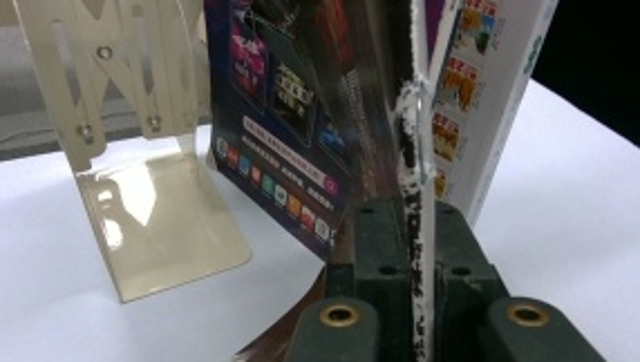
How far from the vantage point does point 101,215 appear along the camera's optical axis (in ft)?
1.15

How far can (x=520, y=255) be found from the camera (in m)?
0.35

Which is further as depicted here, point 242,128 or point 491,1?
point 242,128

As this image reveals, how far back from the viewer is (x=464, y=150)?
0.30 meters

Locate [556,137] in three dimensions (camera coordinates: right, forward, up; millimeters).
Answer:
(247, 489, 46)

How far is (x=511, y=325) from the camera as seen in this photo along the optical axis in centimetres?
6.7

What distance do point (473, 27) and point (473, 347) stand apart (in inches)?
8.85

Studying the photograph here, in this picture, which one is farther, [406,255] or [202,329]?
[202,329]

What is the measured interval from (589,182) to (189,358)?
372 mm

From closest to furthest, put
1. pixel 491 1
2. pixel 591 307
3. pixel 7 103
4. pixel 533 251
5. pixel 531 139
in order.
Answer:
1. pixel 491 1
2. pixel 591 307
3. pixel 533 251
4. pixel 531 139
5. pixel 7 103

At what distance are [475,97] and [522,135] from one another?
0.783 feet

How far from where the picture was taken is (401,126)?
78 mm

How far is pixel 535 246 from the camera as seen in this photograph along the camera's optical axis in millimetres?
355

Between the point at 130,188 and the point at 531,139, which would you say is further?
the point at 531,139

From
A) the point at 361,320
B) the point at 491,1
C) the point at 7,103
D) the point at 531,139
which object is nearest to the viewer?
the point at 361,320

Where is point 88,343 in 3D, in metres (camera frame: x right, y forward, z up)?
(-0.125, 0.272, -0.089)

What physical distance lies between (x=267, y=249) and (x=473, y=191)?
0.471 ft

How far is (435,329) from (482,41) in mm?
221

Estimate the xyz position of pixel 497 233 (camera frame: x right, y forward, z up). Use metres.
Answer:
(0.138, 0.364, -0.041)

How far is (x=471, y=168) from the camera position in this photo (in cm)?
30.0

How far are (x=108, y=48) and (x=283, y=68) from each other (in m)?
0.13

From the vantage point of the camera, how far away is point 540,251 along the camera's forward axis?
1.154 feet

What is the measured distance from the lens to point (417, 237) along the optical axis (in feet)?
0.25
